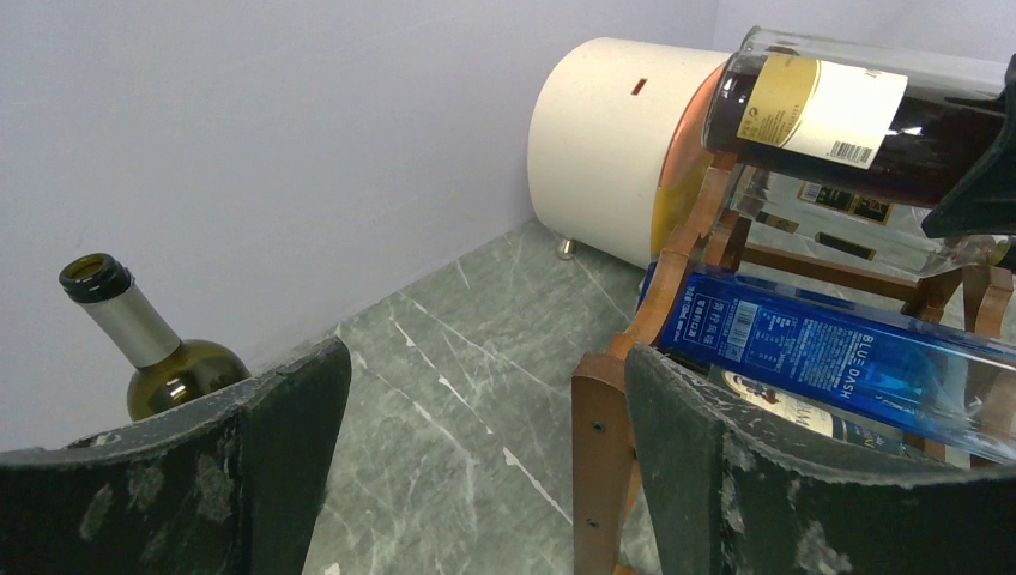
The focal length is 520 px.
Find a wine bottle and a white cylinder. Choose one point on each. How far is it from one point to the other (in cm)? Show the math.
Wine bottle: at (880, 134), depth ≈ 30.8 cm
White cylinder: at (622, 84), depth ≈ 51.0 cm
Offset in the image plane ≈ 15.6 cm
Depth offset = 51.0 - 30.8 = 20.2 cm
Straight-line distance = √(offset in the image plane² + depth offset²) = √(15.6² + 20.2²) = 25.5 cm
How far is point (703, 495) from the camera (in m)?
0.089
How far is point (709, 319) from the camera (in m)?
0.350
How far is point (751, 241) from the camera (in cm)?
67.5
